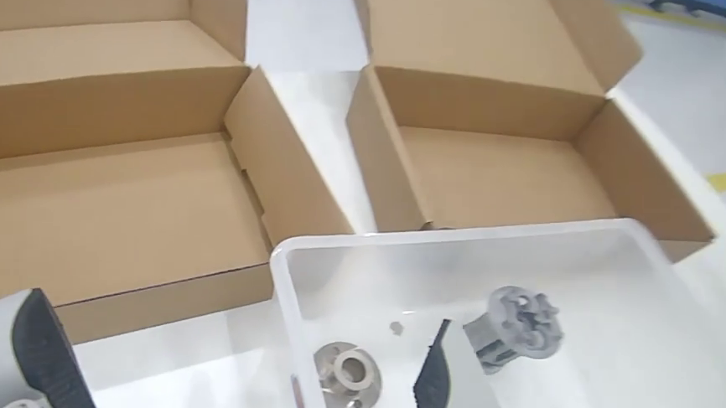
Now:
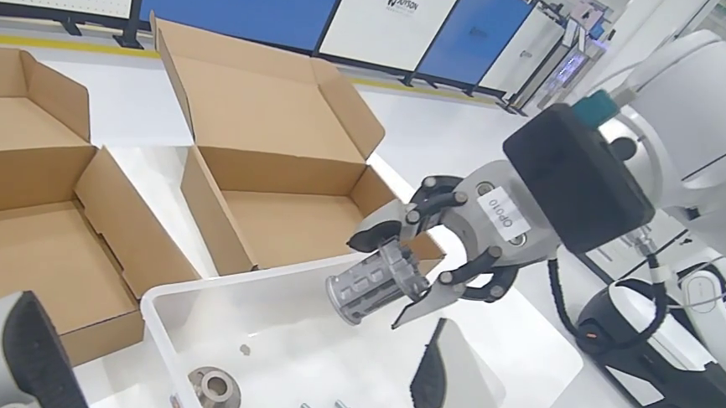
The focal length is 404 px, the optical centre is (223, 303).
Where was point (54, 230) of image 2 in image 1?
[198, 164]
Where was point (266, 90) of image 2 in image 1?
out of view
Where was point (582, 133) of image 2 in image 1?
out of view
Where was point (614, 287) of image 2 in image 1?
out of view
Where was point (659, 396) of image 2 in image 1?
out of view
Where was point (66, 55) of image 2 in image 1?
out of view
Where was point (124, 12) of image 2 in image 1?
out of view
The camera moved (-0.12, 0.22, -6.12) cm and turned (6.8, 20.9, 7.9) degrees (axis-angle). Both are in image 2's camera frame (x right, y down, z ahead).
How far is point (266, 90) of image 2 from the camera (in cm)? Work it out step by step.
Same point in image 1: out of view, so can't triangulate
Depth by eye: about 63.7 cm
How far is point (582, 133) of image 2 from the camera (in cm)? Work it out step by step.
Same point in image 1: out of view, so can't triangulate
Depth by eye: about 17.0 cm
